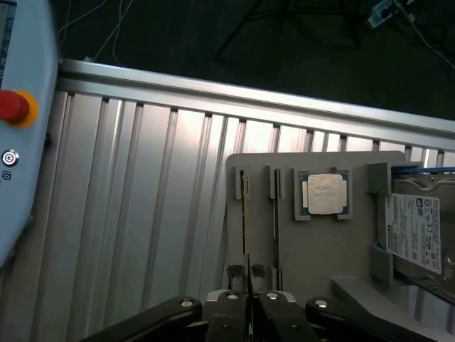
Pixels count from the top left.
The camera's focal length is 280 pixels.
The direction the hard drive must move sideways to be horizontally centred in the image is left.
Left/right direction to push the square silver processor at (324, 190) to the hard drive: right.
